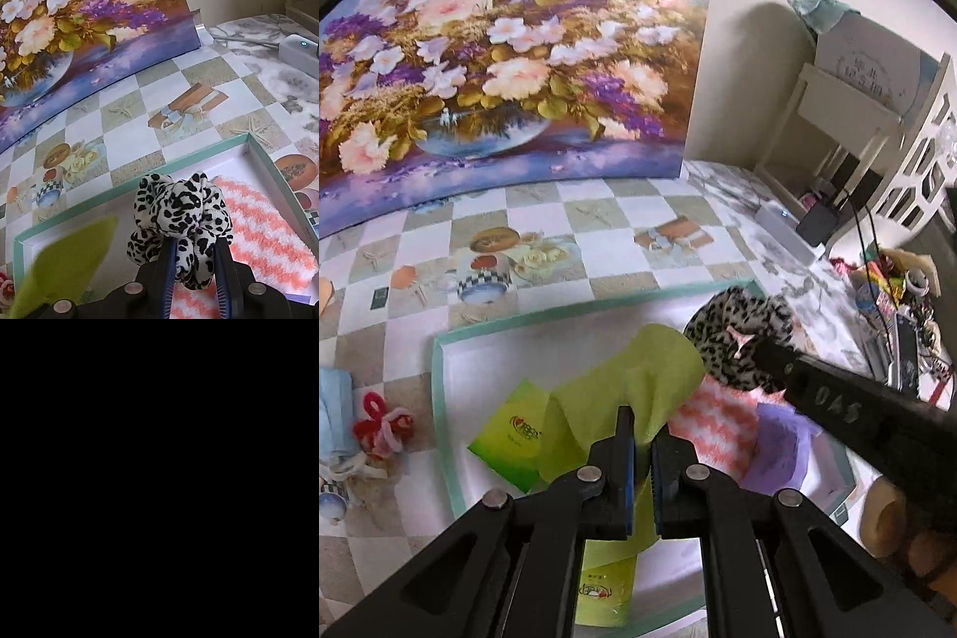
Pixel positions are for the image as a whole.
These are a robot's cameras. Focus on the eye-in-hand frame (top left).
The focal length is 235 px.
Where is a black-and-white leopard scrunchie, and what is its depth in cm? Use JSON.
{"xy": [180, 207], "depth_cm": 11.3}
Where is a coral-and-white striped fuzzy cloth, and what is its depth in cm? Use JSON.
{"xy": [256, 230], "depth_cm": 17.5}
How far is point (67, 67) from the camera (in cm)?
30.8
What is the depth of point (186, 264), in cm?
10.7
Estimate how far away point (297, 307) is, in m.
0.070
